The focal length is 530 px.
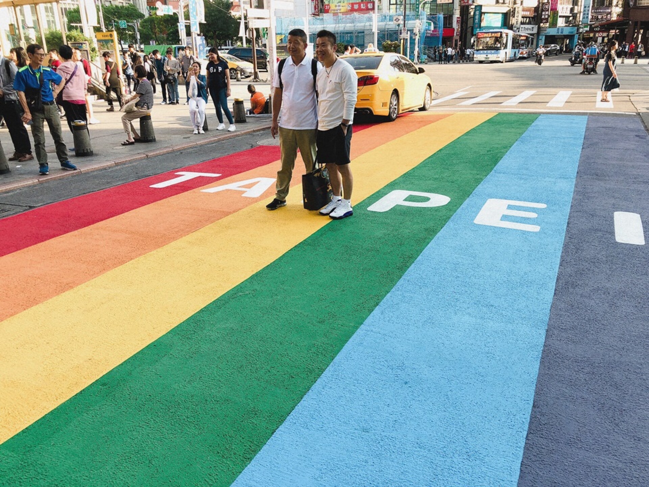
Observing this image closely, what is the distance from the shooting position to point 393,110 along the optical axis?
47.7ft

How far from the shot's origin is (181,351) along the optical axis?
3.75m

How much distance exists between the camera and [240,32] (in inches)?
1184

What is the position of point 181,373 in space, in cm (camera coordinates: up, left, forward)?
(-86, 95, 350)

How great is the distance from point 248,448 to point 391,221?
4019 millimetres

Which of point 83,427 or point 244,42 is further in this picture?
point 244,42

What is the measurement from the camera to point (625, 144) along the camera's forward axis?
35.0 ft

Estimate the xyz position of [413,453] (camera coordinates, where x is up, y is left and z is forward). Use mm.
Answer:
(-1097, -464, 2771)

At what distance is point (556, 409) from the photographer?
3.09m

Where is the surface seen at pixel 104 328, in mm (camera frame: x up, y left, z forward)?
(-660, 1712, 4133)

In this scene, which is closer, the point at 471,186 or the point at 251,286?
the point at 251,286

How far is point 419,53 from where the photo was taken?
67.0m

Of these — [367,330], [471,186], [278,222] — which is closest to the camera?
[367,330]

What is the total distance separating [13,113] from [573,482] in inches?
439

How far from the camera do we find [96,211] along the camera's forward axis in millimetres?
7312

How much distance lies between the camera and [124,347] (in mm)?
3832

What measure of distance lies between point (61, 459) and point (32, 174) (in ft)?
26.3

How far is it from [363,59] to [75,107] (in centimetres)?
746

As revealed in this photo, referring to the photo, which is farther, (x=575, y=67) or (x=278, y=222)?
(x=575, y=67)

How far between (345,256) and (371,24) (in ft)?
220

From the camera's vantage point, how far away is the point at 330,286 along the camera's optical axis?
4.72m

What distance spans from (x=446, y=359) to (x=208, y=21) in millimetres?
85350

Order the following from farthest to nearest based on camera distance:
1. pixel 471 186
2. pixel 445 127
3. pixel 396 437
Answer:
pixel 445 127 → pixel 471 186 → pixel 396 437
